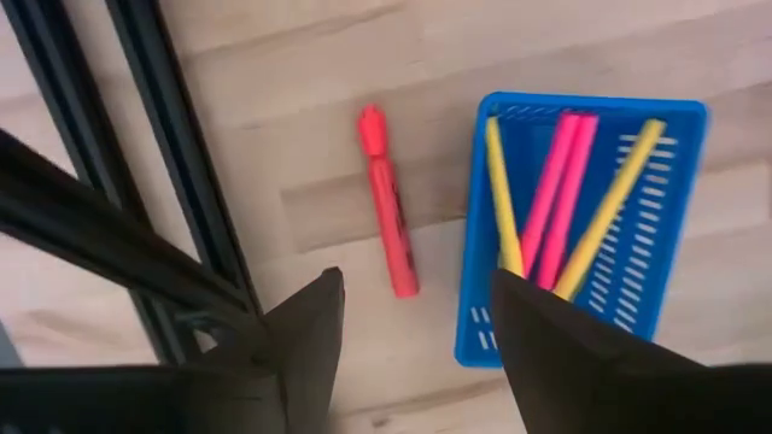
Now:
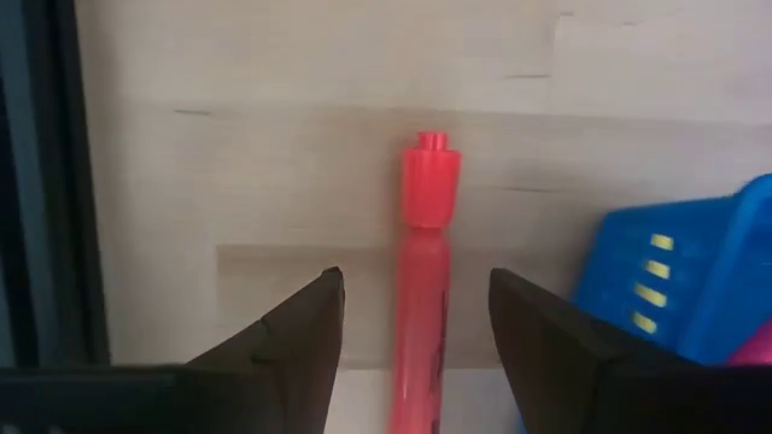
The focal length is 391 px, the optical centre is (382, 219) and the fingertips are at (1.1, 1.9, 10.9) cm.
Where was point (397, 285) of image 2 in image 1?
[372, 188]
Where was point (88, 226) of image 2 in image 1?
[221, 196]
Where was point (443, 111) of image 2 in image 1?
[373, 92]
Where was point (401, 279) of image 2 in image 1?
[372, 183]
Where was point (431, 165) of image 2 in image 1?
[369, 124]
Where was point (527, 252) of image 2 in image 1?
[442, 154]
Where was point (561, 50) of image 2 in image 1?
[428, 42]
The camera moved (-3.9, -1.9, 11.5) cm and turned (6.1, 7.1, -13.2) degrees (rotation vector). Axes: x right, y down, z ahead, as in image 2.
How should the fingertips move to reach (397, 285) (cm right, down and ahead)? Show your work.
Match in image 1: (372, 188)
Lens distortion: small
Corrected for the turn = (372, 188) rotated by (-6.1, -7.1, 13.2) degrees = (326, 222)
Shift in x = 326 - 397 = -71 px
Pixels from centre = 326 - 382 = -56 px
Depth = (focal length × move right - pixels from centre × move ahead) / shift = (391 × (-3.9) - (-56) × 11.5) / (-71) = (-1524.9 - (-644)) / (-71) = -880.9 / (-71) = 12.4 cm
Right of the camera = (x - centre x) × depth / focal length = (397 - 382) × 12.4 / 391 = 0.5 cm
Down from the camera = (y - centre y) × depth / focal length = (285 - 219) × 12.4 / 391 = 2.1 cm
Offset = (right, down, depth) - fingertips = (0.5, 2.1, 12.4) - (1.1, 1.9, 10.9) = (-0.6, 0.2, 1.5) cm
Between the fingers? maybe
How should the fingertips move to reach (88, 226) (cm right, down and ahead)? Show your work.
Match in image 1: (221, 196)
Lens distortion: small
Corrected for the turn = (221, 196) rotated by (-6.1, -7.1, 13.2) degrees = (168, 193)
Shift in x = 168 - 88 = 80 px
Pixels from centre = 168 - 382 = -214 px
Depth = (focal length × move right - pixels from centre × move ahead) / shift = (391 × (-3.9) - (-214) × 11.5) / 80 = (-1524.9 - (-2461)) / 80 = 936.1 / 80 = 11.7 cm
Right of the camera = (x - centre x) × depth / focal length = (88 - 382) × 11.7 / 391 = -8.8 cm
Down from the camera = (y - centre y) × depth / focal length = (226 - 219) × 11.7 / 391 = 0.2 cm
Offset = (right, down, depth) - fingertips = (-8.8, 0.2, 11.7) - (1.1, 1.9, 10.9) = (-9.9, -1.7, 0.8) cm
Between the fingers? no
